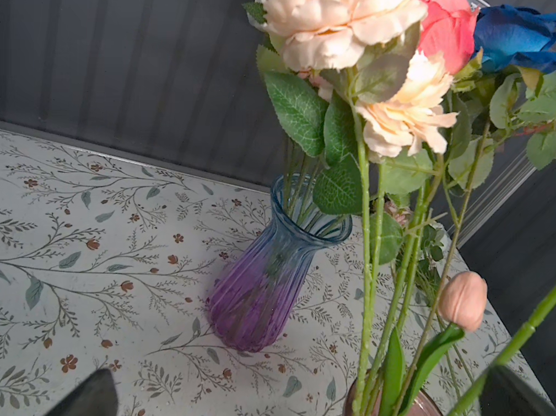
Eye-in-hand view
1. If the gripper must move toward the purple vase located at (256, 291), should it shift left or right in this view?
Left
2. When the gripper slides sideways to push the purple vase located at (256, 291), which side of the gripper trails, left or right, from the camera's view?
Right
